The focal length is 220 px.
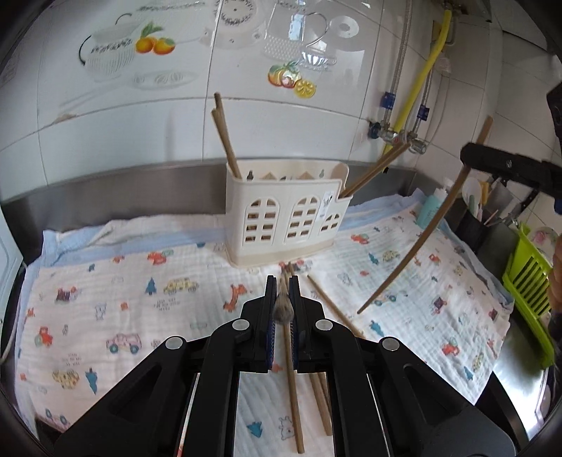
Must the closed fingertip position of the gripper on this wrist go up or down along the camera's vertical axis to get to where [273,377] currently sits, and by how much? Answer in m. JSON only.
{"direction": "down", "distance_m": 0.126}

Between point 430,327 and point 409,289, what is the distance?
8.4cm

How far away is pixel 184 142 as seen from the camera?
1.027ft

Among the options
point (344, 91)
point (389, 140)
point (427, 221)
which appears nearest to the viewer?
point (344, 91)

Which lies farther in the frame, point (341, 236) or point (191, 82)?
point (341, 236)

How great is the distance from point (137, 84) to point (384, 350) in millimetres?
395

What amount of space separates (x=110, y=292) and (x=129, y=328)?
6.8cm

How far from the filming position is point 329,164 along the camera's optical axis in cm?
34.1

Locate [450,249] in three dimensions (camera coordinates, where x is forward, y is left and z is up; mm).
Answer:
(459, -454, -60)

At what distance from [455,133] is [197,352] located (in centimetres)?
75.2

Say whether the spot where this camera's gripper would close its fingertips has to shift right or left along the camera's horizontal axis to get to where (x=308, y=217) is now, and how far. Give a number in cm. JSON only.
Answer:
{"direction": "right", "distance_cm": 3.5}

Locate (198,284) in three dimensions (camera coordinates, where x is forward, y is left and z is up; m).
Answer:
(0.274, 0.117, -0.078)

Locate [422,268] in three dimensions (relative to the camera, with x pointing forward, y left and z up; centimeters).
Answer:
(37.6, -28.9, -8.5)

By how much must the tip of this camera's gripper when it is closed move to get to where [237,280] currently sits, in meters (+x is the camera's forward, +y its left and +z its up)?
(0.163, 0.064, -0.040)

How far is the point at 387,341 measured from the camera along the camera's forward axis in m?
0.065

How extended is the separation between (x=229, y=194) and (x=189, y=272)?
128mm

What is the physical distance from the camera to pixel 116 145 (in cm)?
25.6

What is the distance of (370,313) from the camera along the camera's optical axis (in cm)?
27.8

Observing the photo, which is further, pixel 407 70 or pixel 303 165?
pixel 407 70

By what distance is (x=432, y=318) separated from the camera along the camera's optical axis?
0.905 feet

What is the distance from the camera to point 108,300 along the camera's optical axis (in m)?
0.209

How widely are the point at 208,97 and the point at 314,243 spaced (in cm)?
29.7

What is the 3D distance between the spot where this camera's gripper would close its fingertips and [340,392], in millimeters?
86

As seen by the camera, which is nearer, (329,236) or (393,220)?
(329,236)

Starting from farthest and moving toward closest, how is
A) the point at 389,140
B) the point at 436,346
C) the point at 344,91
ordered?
the point at 389,140
the point at 344,91
the point at 436,346

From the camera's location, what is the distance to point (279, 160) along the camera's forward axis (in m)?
0.300

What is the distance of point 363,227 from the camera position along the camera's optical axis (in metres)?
0.462
